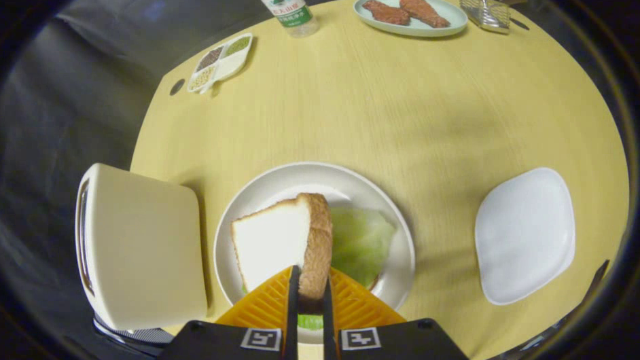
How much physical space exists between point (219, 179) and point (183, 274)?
6.06 inches

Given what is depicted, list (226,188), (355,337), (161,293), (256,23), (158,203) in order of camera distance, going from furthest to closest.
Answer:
(256,23) → (226,188) → (158,203) → (161,293) → (355,337)

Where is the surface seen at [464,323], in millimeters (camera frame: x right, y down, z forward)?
(140, 156, 133)

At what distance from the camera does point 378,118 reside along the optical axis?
231 millimetres

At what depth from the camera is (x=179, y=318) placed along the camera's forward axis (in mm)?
172

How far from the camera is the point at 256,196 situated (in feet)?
0.753

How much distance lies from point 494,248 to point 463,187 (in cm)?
7.4

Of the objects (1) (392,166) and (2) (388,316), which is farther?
(1) (392,166)

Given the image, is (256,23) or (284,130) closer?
(284,130)

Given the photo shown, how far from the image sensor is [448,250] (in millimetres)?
166

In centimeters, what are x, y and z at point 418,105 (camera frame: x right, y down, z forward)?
(11.0, -9.5, 21.9)

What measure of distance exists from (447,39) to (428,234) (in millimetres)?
326

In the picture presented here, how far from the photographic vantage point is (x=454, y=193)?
7.05 inches

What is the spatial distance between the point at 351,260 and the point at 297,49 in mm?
372

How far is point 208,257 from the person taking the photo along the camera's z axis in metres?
0.254

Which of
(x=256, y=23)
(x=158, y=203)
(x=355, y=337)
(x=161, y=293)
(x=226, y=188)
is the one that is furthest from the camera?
(x=256, y=23)

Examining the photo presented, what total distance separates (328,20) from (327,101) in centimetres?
26.0

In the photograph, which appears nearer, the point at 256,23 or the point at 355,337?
the point at 355,337

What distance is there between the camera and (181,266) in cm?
21.1

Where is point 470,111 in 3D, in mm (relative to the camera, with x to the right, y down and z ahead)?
(166, -87, 194)

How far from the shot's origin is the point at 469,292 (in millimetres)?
145

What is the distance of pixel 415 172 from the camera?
0.199m

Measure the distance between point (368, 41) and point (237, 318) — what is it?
39.6cm
